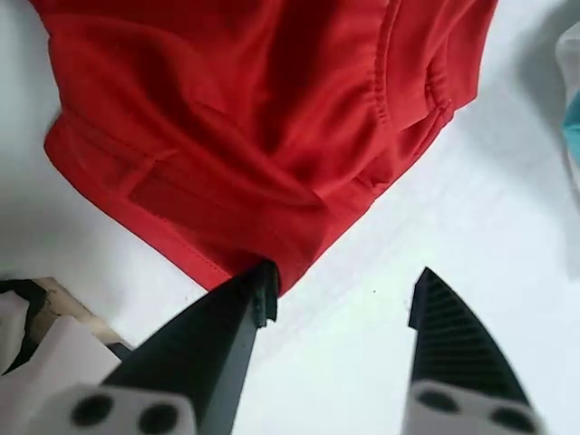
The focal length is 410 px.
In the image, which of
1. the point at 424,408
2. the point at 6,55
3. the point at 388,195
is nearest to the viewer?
the point at 424,408

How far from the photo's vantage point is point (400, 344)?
9.20 inches

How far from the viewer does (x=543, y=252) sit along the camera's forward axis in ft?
0.781

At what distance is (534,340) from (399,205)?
13.3 centimetres

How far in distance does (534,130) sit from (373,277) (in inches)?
4.51

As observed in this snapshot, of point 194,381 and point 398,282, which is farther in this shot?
point 398,282

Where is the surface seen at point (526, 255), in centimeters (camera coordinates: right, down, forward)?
(13.0, 2.1, 23.6)

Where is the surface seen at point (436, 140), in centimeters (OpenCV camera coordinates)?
(6.9, -3.9, 20.6)

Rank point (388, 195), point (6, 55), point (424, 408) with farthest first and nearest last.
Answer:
point (388, 195) → point (6, 55) → point (424, 408)

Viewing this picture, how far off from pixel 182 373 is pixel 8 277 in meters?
0.137

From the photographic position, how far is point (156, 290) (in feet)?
0.636

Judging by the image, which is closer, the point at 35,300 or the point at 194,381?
the point at 194,381

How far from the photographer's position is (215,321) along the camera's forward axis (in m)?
0.103

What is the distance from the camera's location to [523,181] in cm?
22.3

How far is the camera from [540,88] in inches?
8.24

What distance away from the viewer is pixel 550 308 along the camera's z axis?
0.250 meters

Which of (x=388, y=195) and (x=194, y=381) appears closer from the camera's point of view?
(x=194, y=381)

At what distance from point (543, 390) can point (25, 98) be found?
12.96 inches

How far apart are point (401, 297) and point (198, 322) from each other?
149 millimetres

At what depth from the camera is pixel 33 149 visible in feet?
0.547

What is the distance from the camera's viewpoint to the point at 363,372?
0.764 feet

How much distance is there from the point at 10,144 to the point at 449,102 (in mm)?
188

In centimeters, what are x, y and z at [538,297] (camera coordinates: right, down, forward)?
(14.3, 4.8, 24.6)
